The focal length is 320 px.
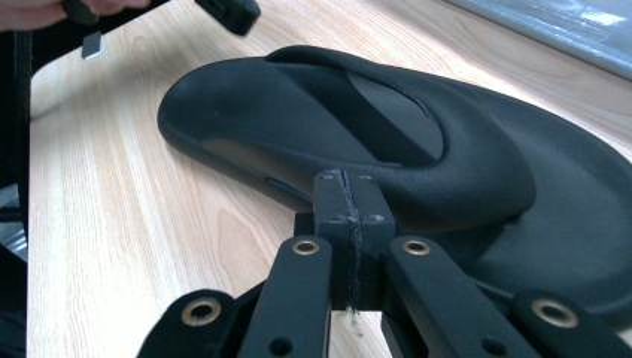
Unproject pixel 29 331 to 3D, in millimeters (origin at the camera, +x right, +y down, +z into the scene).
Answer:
(-162, 86, 183)

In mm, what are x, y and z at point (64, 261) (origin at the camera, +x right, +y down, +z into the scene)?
(-159, 52, 204)

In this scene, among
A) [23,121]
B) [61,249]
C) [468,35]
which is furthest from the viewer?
[23,121]

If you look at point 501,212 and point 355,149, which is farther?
point 355,149

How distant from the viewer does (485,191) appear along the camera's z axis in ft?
0.399

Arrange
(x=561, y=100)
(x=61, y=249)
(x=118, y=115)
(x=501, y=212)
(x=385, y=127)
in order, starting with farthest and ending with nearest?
1. (x=118, y=115)
2. (x=61, y=249)
3. (x=561, y=100)
4. (x=385, y=127)
5. (x=501, y=212)

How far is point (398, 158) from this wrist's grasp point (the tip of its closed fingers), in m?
0.039

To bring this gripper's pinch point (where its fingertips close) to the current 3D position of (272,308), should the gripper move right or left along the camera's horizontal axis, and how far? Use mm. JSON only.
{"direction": "left", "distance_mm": 16}

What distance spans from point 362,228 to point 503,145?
7.0cm

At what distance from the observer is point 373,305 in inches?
3.28

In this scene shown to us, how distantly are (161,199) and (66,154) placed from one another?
4.72 inches

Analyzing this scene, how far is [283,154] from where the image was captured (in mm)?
155

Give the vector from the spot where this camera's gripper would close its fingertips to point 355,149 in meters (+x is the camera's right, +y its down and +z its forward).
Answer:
(0.010, -0.022, 0.041)

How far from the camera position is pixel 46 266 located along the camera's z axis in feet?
0.675

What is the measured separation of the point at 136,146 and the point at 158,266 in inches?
4.31

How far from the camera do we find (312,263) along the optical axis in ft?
0.222

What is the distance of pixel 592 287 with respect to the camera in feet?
0.350

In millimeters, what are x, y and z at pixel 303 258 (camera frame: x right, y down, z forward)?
(-2, 17, 69)

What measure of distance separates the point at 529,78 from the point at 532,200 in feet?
0.368

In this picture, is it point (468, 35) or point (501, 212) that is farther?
point (468, 35)

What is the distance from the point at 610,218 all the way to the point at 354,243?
12.2 cm

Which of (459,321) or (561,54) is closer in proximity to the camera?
(459,321)

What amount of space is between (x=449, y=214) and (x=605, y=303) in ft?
0.172

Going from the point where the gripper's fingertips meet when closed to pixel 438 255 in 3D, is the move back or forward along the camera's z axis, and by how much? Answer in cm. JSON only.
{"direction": "back", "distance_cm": 4.3}

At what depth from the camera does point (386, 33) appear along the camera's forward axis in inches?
10.15

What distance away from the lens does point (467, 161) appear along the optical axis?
0.124 m

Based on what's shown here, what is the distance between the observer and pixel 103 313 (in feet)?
0.583
